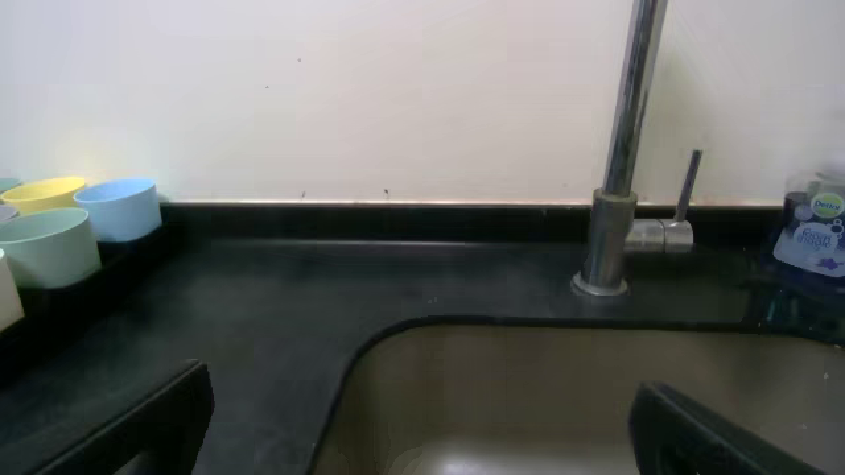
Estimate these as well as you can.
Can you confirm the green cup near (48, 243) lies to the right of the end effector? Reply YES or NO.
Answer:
NO
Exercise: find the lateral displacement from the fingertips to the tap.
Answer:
173 mm right
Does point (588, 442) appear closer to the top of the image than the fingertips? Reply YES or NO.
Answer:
NO
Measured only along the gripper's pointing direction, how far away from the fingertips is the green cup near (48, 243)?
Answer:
246 mm
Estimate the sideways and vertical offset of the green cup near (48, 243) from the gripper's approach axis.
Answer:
323 mm left and 99 mm down
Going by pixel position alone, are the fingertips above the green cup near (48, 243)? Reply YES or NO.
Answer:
NO
